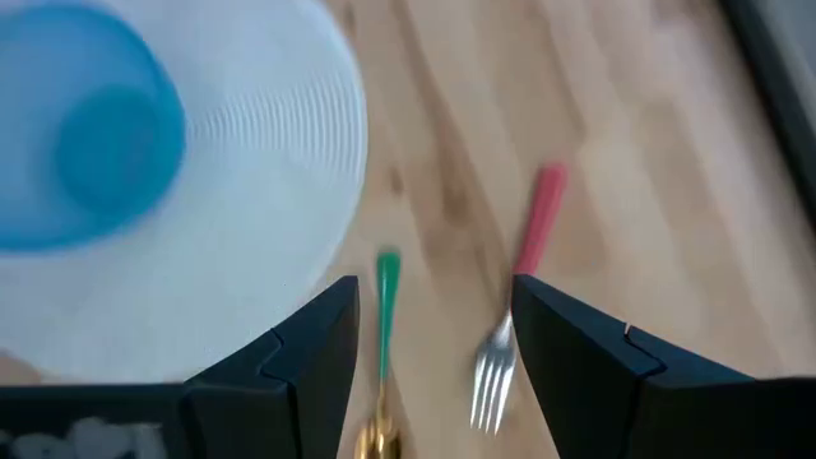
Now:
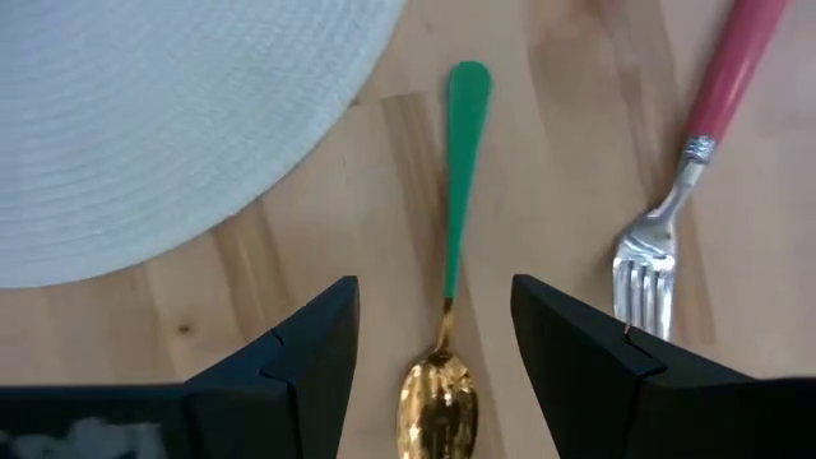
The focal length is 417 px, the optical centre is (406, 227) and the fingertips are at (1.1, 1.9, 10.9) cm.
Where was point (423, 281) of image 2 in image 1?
[368, 370]
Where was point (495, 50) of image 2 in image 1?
[402, 238]
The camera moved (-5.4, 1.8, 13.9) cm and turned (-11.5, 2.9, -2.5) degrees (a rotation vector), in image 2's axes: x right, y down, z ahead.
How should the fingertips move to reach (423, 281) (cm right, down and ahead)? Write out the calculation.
Same point in image 1: (368, 370)
Lens distortion: small
Without the rotation = (368, 370) rotated by (11.5, -2.9, 2.5) degrees = (345, 280)
Shift in x = 345 - 423 = -78 px
Pixels from centre = 345 - 406 = -61 px
Depth = (focal length × move right - pixels from centre × move ahead) / shift = (417 × (-5.4) - (-61) × 13.9) / (-78) = (-2251.8 - (-847.9)) / (-78) = -1403.9 / (-78) = 18.0 cm
Right of the camera = (x - centre x) × depth / focal length = (423 - 406) × 18.0 / 417 = 0.7 cm
Down from the camera = (y - centre y) × depth / focal length = (281 - 227) × 18.0 / 417 = 2.3 cm
Offset = (right, down, depth) - fingertips = (0.7, 2.3, 18.0) - (1.1, 1.9, 10.9) = (-0.4, 0.4, 7.1) cm
Would closing now pinch that exact spot? no
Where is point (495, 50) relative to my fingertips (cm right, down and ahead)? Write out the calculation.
Same point in image 1: (402, 238)
Lens distortion: small
Without the rotation = (402, 238) rotated by (11.5, -2.9, 2.5) degrees = (382, 153)
Shift in x = 382 - 495 = -113 px
Pixels from centre = 382 - 406 = -24 px
Depth = (focal length × move right - pixels from centre × move ahead) / shift = (417 × (-5.4) - (-24) × 13.9) / (-113) = (-2251.8 - (-333.6)) / (-113) = -1918.2 / (-113) = 17.0 cm
Right of the camera = (x - centre x) × depth / focal length = (495 - 406) × 17.0 / 417 = 3.6 cm
Down from the camera = (y - centre y) × depth / focal length = (50 - 227) × 17.0 / 417 = -7.2 cm
Offset = (right, down, depth) - fingertips = (3.6, -7.2, 17.0) - (1.1, 1.9, 10.9) = (2.5, -9.1, 6.1) cm
Would closing now pinch that exact spot? no
